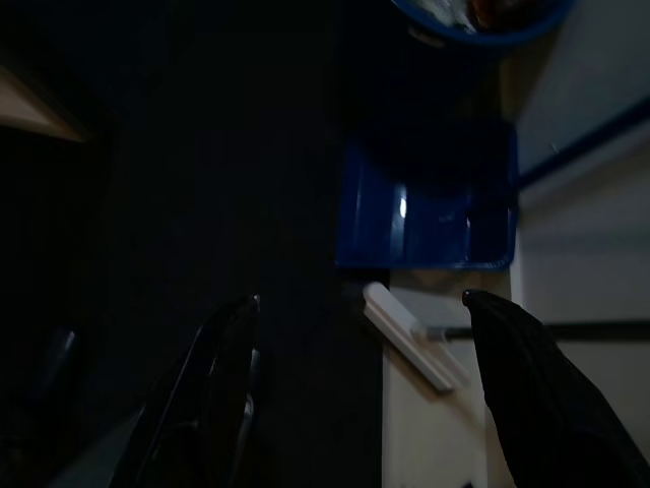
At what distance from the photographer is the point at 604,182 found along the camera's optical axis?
1.632 feet

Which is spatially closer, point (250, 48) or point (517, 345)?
point (517, 345)

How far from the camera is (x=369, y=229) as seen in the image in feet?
2.631

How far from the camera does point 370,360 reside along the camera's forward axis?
0.761 metres

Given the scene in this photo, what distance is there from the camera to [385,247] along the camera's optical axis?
31.58 inches

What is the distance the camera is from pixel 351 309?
0.772 m

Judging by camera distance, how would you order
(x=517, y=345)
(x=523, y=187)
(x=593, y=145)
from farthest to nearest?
(x=523, y=187), (x=593, y=145), (x=517, y=345)

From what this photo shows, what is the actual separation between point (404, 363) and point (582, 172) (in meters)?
0.437

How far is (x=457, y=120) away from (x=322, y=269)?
38.5 centimetres

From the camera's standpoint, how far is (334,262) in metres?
0.788

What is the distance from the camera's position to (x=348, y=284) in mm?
781

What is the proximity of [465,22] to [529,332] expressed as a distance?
2.131 feet

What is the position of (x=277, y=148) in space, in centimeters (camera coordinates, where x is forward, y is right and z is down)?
(82.7, -9.6, -18.1)

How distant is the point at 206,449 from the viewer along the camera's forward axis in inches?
2.79

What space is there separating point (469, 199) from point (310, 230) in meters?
0.330

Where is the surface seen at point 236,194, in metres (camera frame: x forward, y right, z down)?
(0.798, -0.173, -0.086)

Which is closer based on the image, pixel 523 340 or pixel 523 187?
pixel 523 340

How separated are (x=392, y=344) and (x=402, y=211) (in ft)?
0.850

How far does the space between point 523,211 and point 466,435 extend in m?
0.423

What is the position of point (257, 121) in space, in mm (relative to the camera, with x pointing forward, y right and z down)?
(834, -138, -238)

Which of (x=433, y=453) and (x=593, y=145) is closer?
(x=593, y=145)

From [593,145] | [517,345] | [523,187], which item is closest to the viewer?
[517,345]

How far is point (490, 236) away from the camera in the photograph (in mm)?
754
